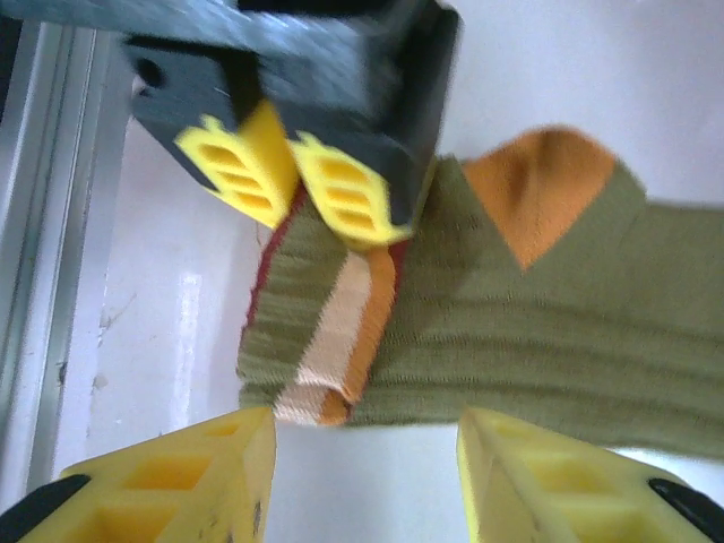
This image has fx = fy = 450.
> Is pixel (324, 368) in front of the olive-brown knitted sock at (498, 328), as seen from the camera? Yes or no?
Yes.
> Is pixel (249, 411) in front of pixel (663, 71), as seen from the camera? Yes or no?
Yes.
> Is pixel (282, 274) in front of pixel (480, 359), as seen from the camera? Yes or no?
Yes.
